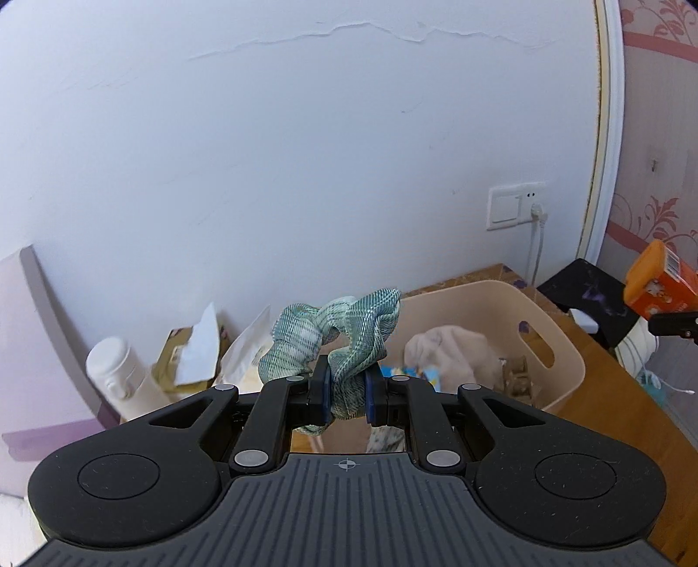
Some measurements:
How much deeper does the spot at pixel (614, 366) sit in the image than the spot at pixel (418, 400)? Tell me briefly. The gap is 0.301 m.
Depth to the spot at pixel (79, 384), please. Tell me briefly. 0.379 m, roughly.
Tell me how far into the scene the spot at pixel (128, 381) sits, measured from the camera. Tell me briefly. Close to 0.282 m.
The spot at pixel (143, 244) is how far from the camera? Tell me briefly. Somewhere near 0.406 m.
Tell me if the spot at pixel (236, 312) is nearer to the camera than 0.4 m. no
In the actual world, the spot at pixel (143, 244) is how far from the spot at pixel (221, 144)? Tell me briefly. Roughly 0.185 m in a straight line.
